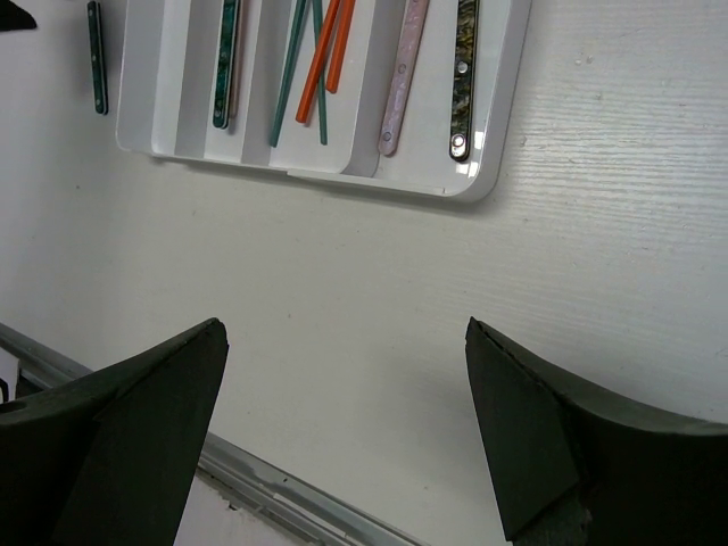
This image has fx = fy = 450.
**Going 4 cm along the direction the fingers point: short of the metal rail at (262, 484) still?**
No

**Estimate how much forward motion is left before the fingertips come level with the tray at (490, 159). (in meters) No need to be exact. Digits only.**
0.14

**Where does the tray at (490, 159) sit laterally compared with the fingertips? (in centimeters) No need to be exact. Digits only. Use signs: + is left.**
-8

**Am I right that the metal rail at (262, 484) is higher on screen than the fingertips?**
No

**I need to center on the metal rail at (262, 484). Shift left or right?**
left

